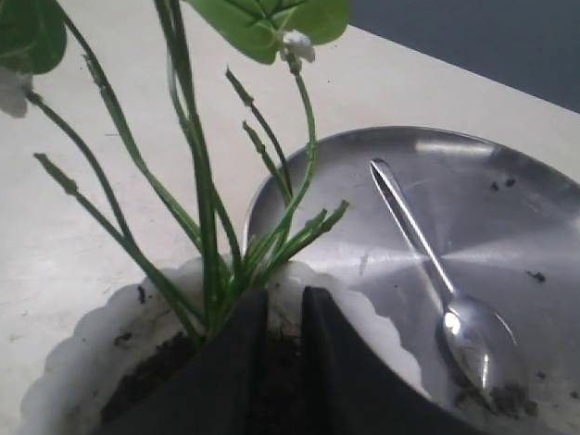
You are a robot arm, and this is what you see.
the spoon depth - 10.0 inches
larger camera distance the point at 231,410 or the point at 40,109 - the point at 40,109
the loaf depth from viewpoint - no loaf in this image
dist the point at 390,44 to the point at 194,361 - 20.5 inches
